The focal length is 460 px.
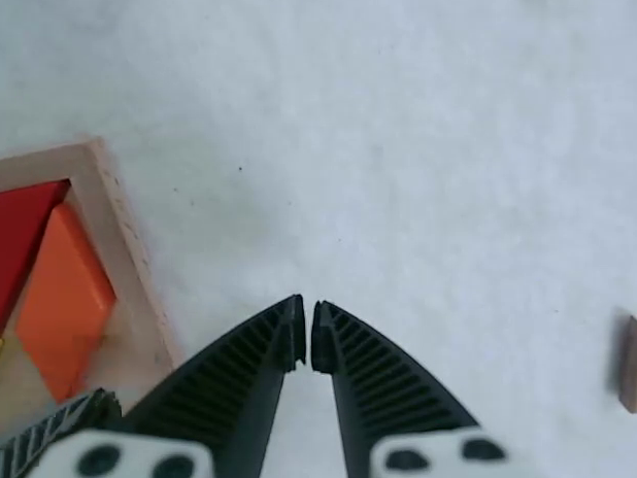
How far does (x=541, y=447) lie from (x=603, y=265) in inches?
3.06

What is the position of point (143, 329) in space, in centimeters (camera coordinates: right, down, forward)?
(-5.7, 3.0, 15.5)

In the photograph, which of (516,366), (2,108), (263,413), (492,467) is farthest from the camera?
(516,366)

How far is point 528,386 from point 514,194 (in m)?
0.073

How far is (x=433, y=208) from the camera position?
5.50 inches

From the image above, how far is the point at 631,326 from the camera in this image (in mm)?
150

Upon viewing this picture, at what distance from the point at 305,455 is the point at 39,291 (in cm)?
11.3

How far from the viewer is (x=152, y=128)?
0.136 metres

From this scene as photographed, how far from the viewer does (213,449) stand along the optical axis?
7.7 cm

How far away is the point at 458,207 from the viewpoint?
0.139 meters

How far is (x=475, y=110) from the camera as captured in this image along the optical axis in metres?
0.127

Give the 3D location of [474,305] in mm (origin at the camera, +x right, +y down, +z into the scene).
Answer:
(51, 22, 152)

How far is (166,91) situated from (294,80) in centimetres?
3.6

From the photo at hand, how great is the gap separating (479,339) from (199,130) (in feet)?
0.370

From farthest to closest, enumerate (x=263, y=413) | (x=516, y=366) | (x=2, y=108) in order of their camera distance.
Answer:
(x=516, y=366)
(x=2, y=108)
(x=263, y=413)

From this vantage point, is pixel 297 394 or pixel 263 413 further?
pixel 297 394

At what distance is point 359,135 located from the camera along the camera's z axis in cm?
13.2

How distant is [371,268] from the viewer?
0.150 m

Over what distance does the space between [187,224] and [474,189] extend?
0.089m

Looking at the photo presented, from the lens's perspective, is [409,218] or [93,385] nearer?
[409,218]

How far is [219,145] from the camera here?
5.37 inches

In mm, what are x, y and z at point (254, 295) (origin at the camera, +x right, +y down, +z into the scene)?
(-22, 19, 157)

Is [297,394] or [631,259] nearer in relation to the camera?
[631,259]
